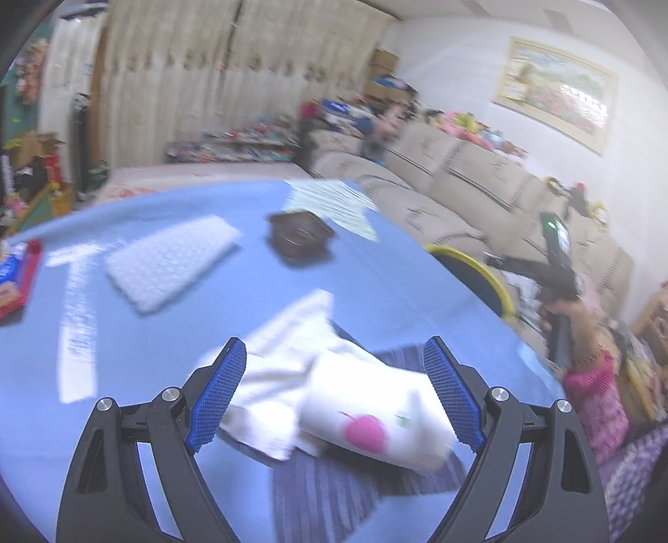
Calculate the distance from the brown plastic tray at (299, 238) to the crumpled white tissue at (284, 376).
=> 6.5 in
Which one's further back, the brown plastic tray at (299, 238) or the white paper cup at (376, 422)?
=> the brown plastic tray
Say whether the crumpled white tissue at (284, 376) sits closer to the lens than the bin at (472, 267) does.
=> yes
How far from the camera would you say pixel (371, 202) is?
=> 18.7 in
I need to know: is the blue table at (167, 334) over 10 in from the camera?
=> no
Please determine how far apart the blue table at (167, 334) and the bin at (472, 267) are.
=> 23.5 in
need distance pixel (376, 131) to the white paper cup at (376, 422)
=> 97.9 in
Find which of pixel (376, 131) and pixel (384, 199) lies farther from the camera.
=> pixel (376, 131)
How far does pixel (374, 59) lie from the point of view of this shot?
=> 84.1 in
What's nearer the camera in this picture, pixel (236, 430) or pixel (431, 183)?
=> pixel (236, 430)
